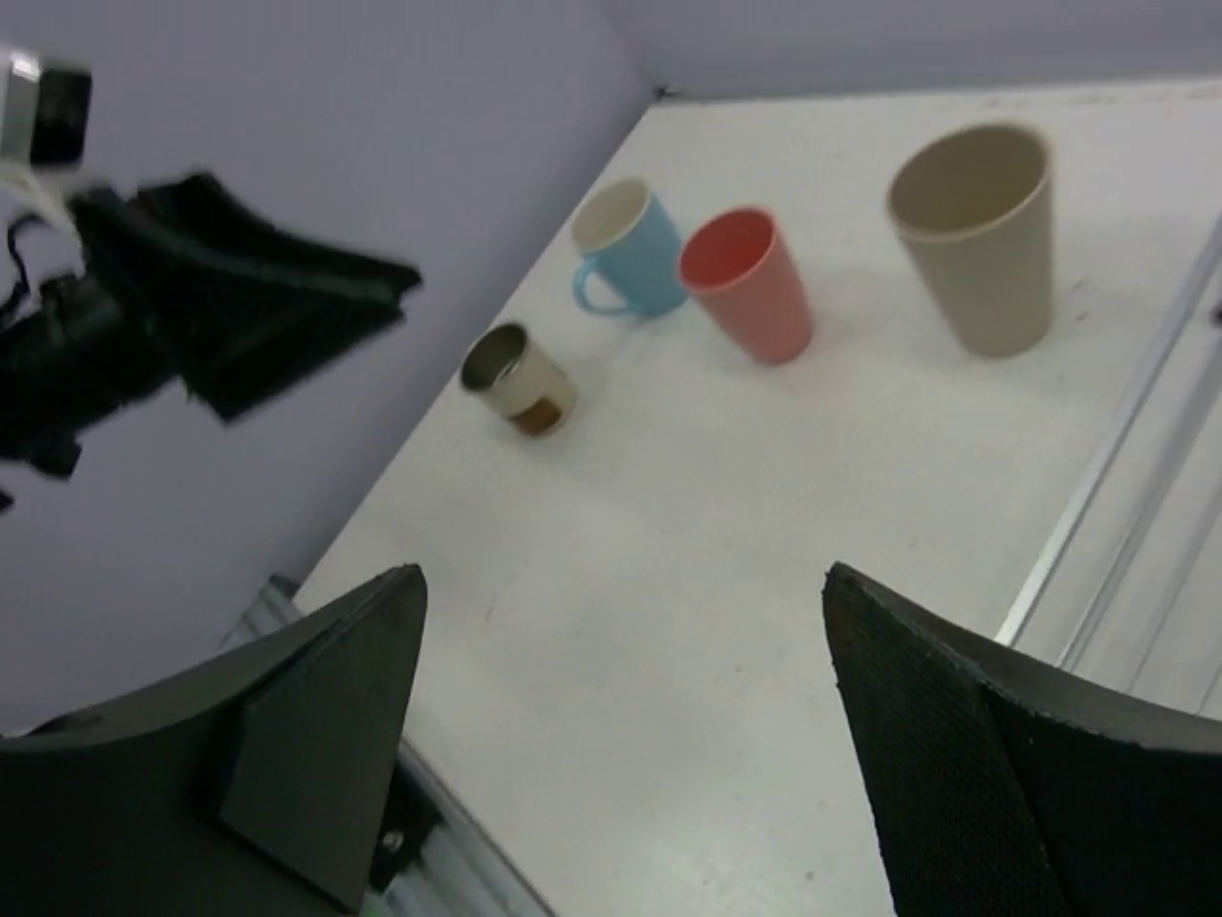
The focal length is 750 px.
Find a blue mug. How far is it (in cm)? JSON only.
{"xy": [631, 249], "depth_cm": 61.9}
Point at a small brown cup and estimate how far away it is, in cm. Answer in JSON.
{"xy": [520, 379], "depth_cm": 63.7}
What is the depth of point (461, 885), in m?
0.503
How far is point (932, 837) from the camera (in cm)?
9.3
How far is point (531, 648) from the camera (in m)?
0.579
